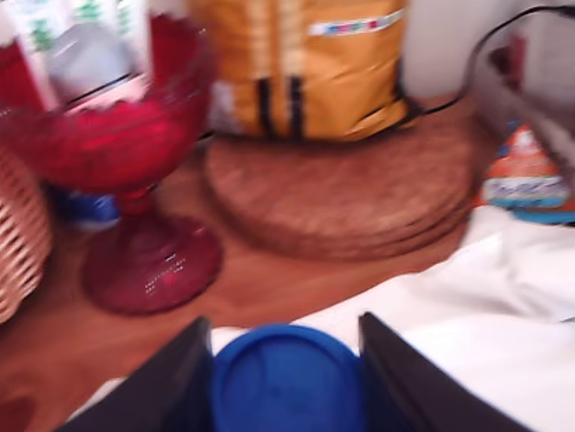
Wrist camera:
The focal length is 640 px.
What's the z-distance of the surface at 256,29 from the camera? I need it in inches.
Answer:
17.9 inches
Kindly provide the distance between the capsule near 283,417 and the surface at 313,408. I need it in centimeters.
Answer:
0.6 centimeters
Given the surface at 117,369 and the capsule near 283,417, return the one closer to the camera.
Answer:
the capsule near 283,417
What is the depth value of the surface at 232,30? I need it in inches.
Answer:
18.2 inches
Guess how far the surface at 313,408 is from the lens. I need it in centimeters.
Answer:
12.1 centimeters
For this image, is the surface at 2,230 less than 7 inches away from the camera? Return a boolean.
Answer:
false
